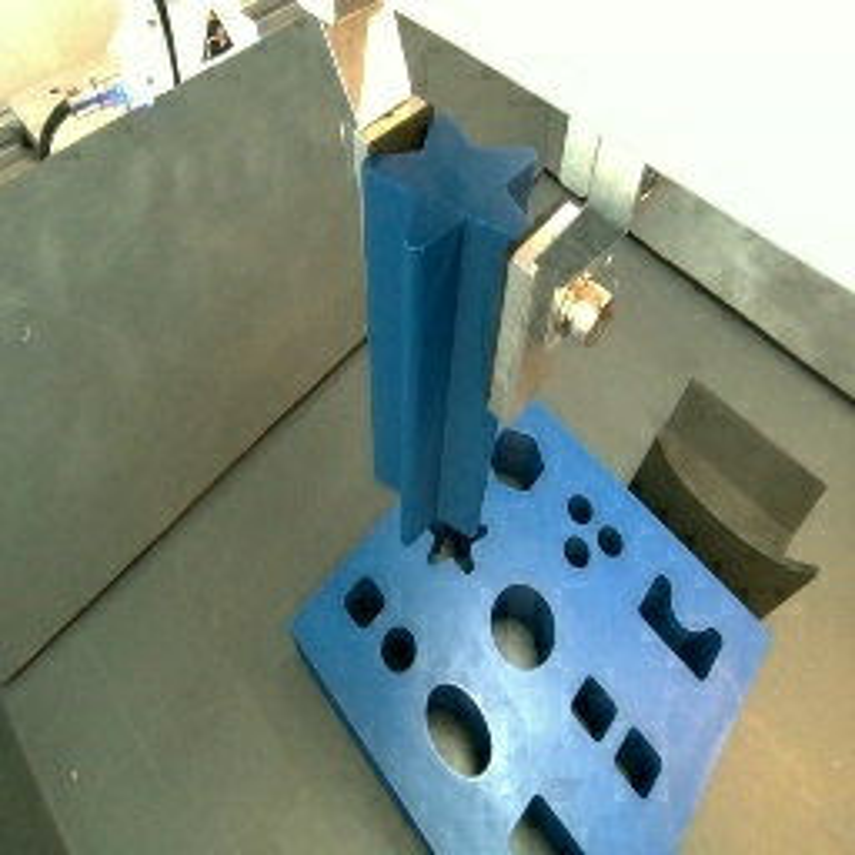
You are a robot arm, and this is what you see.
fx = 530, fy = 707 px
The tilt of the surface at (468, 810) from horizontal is 0 deg.
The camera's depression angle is 54 deg.
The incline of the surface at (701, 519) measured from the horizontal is 89 deg.
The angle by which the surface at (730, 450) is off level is 47 deg.
